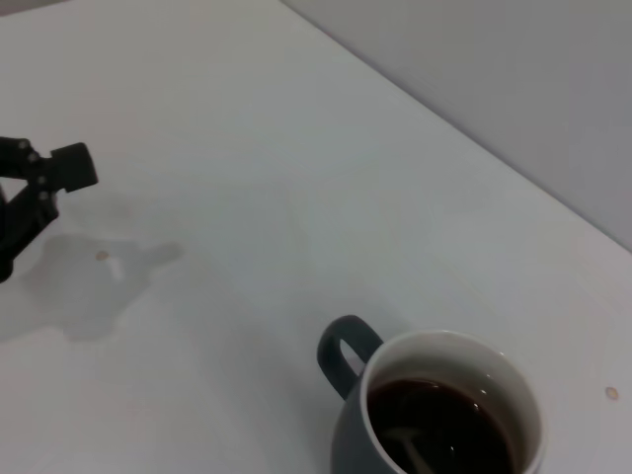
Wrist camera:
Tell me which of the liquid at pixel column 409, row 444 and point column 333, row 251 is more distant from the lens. point column 333, row 251
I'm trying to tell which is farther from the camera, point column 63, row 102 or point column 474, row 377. point column 63, row 102
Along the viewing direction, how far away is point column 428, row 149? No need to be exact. 50 cm
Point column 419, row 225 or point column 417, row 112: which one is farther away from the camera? point column 417, row 112
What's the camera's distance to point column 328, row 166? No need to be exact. 47 cm
